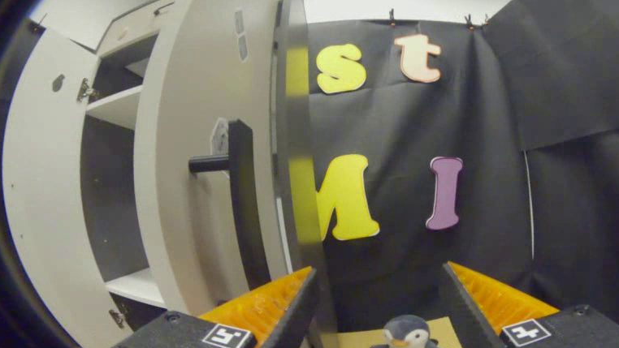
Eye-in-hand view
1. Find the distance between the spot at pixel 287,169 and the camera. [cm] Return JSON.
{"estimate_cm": 34.6}
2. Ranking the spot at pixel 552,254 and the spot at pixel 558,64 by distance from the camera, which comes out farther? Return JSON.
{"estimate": "spot at pixel 552,254"}
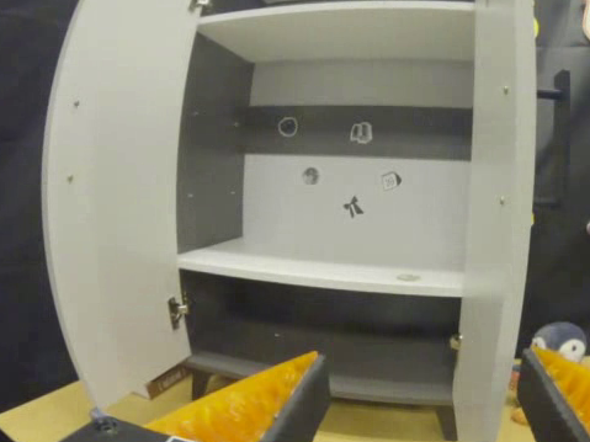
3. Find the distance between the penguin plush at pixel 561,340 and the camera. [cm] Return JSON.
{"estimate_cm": 55.4}
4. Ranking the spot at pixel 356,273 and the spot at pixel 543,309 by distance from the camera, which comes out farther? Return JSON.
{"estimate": "spot at pixel 543,309"}
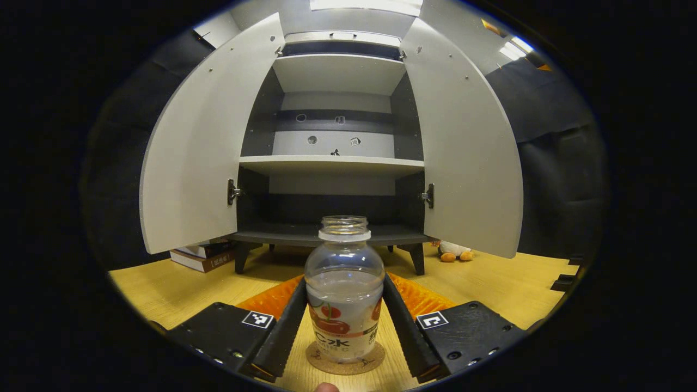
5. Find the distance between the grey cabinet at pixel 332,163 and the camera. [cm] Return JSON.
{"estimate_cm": 38.2}
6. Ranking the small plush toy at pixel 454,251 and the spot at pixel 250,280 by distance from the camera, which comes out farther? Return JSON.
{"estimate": "small plush toy at pixel 454,251"}
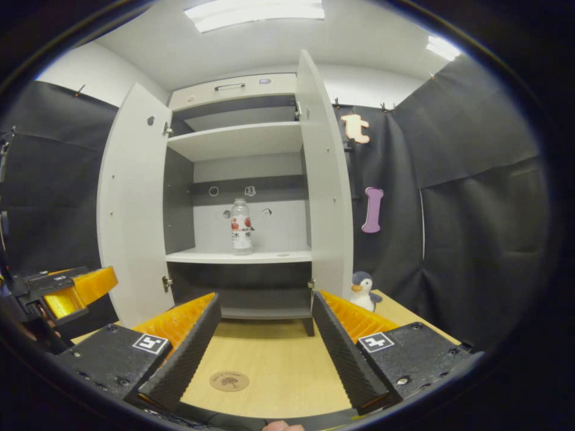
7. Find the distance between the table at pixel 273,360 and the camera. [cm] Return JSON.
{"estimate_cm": 44.4}
